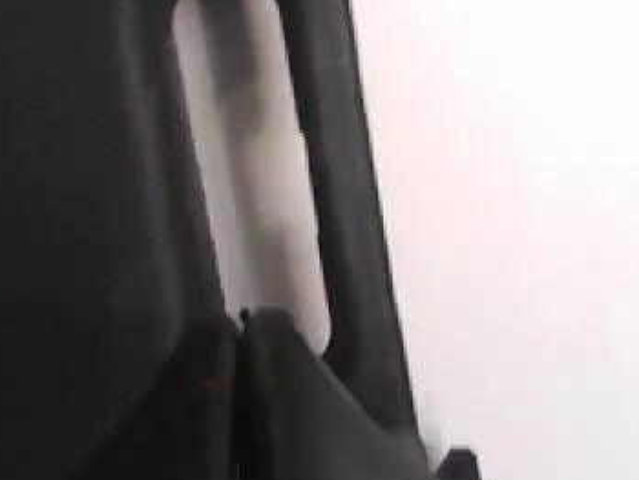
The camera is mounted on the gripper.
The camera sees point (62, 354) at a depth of 16.8 cm.
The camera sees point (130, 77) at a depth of 15.9 cm.
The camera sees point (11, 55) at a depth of 15.6 cm.
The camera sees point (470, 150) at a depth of 22.7 cm.
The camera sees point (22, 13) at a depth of 15.4 cm.
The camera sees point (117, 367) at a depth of 16.9 cm.
